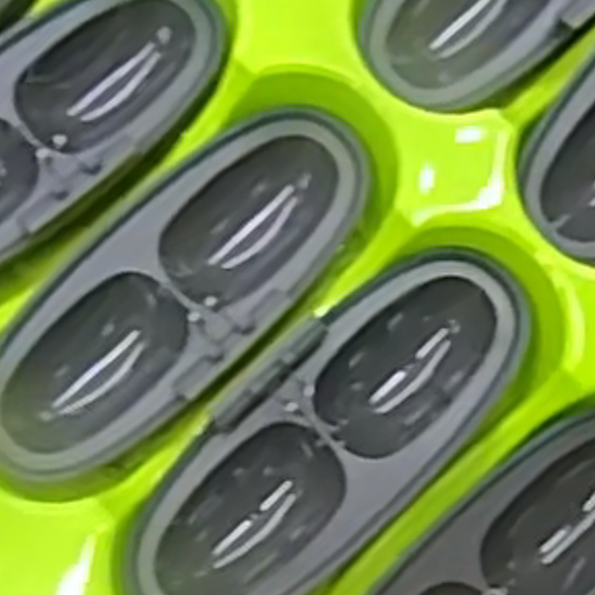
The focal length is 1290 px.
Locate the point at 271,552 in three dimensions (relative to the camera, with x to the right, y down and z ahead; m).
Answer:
(-0.004, 0.035, 0.178)

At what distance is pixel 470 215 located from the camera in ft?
0.58

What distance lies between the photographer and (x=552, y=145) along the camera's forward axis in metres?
0.19

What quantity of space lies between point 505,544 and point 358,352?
0.111ft

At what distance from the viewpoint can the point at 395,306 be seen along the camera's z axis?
0.18 metres

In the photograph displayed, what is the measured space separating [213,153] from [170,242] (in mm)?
15

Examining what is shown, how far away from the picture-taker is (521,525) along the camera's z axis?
0.596 feet

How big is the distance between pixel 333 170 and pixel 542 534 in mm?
60

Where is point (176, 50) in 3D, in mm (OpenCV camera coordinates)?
(-18, -37, 193)

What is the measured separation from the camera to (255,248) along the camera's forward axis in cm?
18.7

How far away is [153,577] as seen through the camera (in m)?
0.17

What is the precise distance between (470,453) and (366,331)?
22 millimetres

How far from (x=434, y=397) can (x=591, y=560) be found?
0.03m

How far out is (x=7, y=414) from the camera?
7.00 inches

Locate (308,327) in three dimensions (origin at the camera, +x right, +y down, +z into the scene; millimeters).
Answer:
(2, 4, 178)

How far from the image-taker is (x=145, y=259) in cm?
18.4

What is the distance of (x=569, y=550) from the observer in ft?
0.59

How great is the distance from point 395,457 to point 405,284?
25 millimetres
